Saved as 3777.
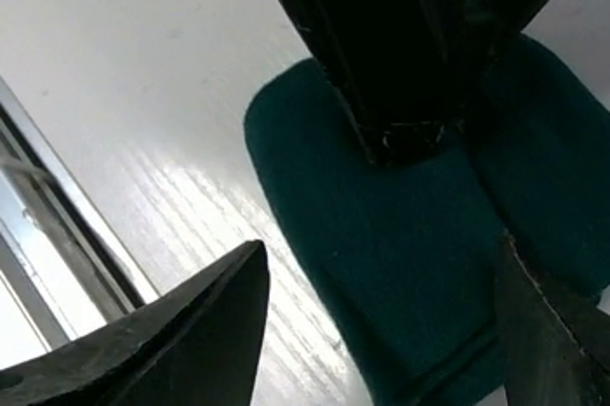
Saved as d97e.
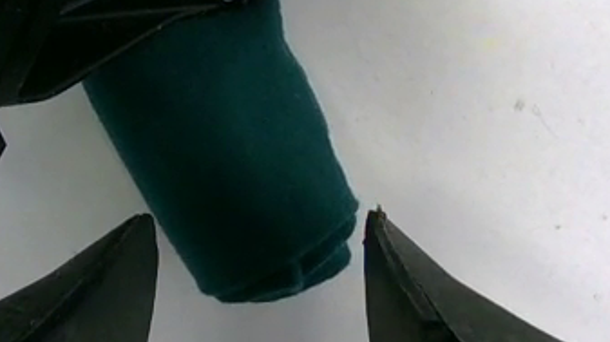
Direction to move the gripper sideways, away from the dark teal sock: right.
